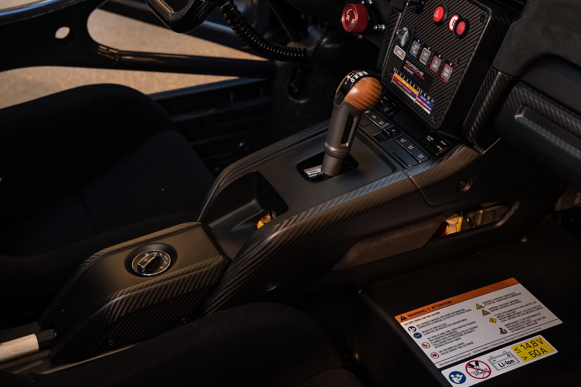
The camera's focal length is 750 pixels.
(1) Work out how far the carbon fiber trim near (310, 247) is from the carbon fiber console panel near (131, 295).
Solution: The distance is about 26.4 cm.
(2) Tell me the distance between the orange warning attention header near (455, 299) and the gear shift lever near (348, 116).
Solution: 33.3 cm
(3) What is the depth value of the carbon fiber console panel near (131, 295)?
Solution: Depth: 106.2 cm.
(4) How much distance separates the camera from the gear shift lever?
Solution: The depth is 107.9 cm.
